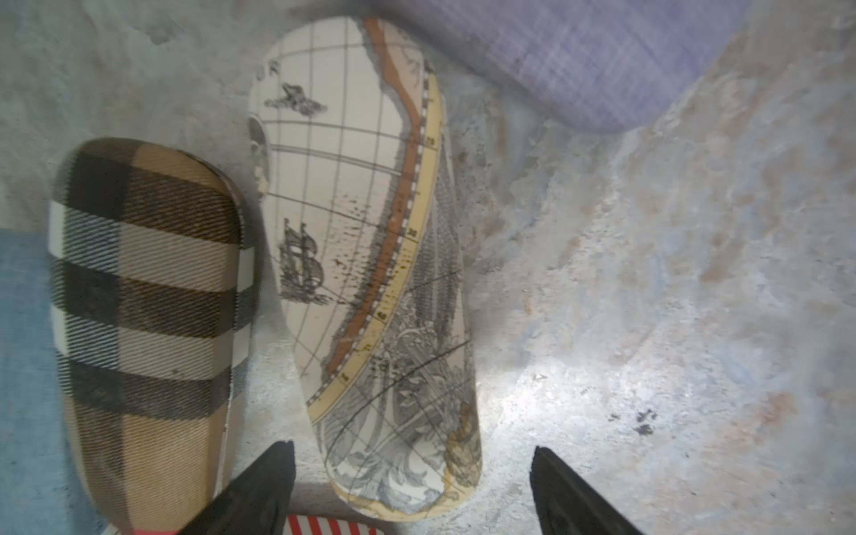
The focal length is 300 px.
in gripper-cam coordinates, is the map-print case @ (362, 231) an up move or a down move?
up
How far to the left or right of where the gripper is pointing is the plaid case @ (149, 301), in millimeters? Leave out the unit. Count left as positive.
+87
Tell me the gap between the fingertips and the lilac case @ (578, 60). [millimeters] Leave out the unit.
116
Find how much the plaid case @ (149, 301) is above or below the end effector axis, per the wrist camera. [millimeters] Leave out the unit. Use signs: + is up.
+39
